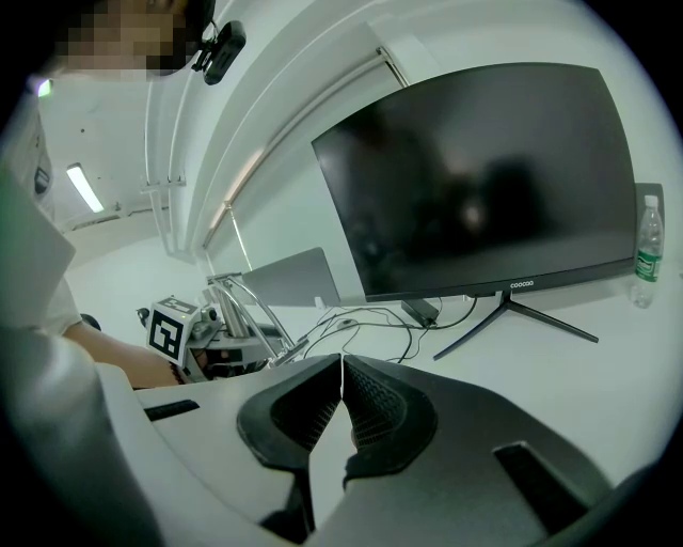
Judge whether the spot at (417,142) lies more than 4.2 inches away from the camera. -> yes
Which of the two, the spot at (203,255) or the spot at (287,317), is further from the camera? -> the spot at (203,255)
the depth at the spot at (215,343)? No need to be exact. Write numbers in words. -> seven inches
Tell me the distance from the viewpoint to the spot at (481,300). No need to be exact. Write numbers in words. -> thirteen inches
How far off is the spot at (474,341) from the spot at (417,142)? No need to be exact. Write numbers in words. -> fourteen inches
What's the distance to the spot at (303,135) from the camera position? No need to be exact. Write numbers in words. -> twenty-nine inches
